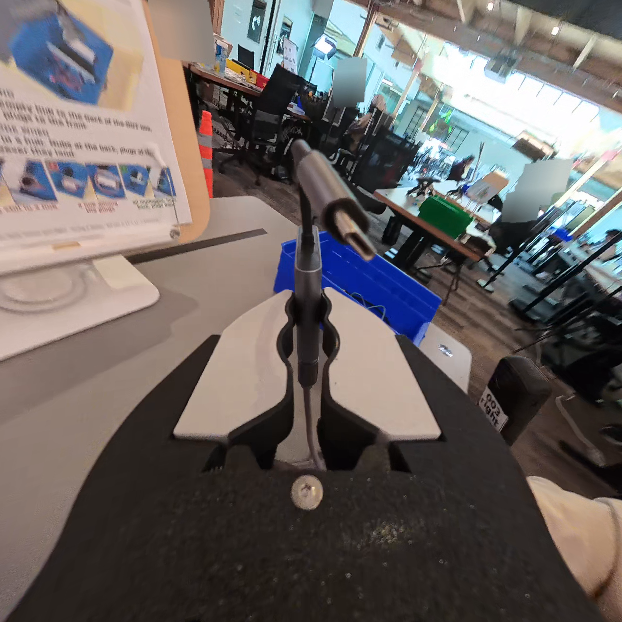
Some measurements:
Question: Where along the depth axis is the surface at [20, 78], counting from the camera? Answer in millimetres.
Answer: The surface at [20, 78] sits about 198 mm away.

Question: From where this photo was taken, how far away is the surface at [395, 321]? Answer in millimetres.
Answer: The surface at [395, 321] sits about 596 mm away.

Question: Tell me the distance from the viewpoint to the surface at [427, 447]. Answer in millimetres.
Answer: Roughly 60 mm from the viewpoint.

